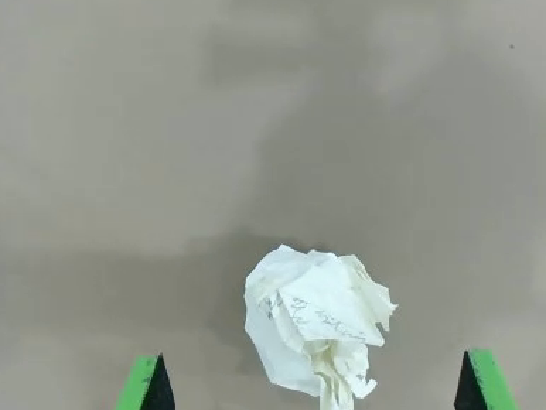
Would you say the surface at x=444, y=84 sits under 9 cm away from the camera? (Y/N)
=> N
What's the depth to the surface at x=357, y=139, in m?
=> 0.173 m
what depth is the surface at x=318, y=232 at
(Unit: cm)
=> 18.2 cm
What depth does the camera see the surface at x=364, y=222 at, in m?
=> 0.180 m
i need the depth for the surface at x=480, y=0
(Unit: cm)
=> 15.7 cm
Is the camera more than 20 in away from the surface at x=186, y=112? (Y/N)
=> N
